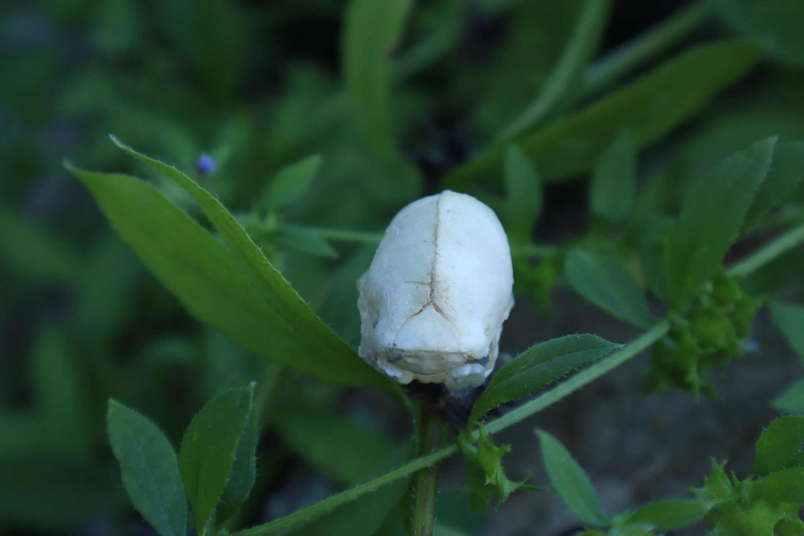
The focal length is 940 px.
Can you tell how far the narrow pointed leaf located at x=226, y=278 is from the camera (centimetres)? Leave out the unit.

11.4

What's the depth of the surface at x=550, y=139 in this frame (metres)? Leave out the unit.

0.142

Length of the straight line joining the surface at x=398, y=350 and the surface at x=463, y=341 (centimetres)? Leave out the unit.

0.7

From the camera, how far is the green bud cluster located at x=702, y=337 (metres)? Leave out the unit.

0.110

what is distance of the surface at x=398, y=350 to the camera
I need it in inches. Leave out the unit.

3.7

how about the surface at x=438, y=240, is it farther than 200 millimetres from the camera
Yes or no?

No

